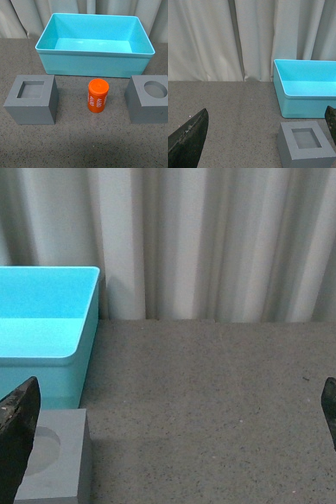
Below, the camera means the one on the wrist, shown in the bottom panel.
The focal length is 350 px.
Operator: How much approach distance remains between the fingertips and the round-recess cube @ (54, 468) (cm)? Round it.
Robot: 10 centimetres.
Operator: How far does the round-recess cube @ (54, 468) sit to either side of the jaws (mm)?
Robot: 83 millimetres left.
